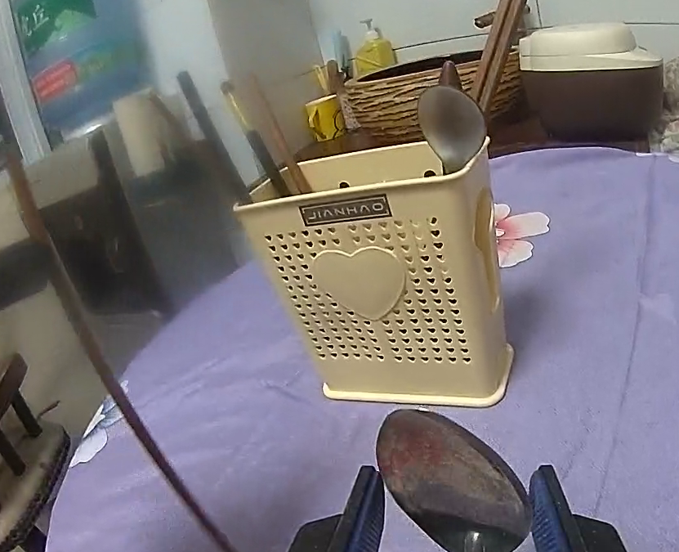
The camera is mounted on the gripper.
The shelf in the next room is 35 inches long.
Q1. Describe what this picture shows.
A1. A gripper holds a spoon in front of a cream utensil holder with a heart on it, with a wicker basket and other household items in the background.

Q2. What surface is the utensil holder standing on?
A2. A table with a purple floral cloth

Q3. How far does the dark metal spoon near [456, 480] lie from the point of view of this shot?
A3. 0.112 meters.

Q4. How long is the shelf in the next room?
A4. The shelf in the next room is 35 inches long.

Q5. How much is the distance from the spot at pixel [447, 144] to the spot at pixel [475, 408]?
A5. 0.165 meters.

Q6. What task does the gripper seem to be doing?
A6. Putting a spoon in a utensil holder

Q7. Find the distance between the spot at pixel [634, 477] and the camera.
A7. 0.212 meters.

